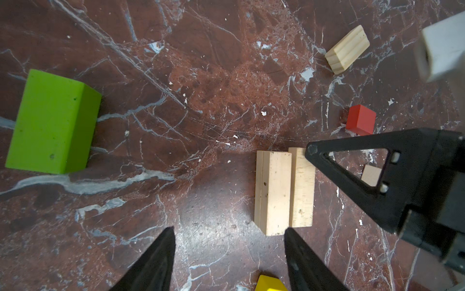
Input: What is the position of the lime-green bar relative to the gripper's fingertip point, as x, y, z in cm with camera axes x right, y down, z forward?
Output: (-11.6, -7.7, 1.7)
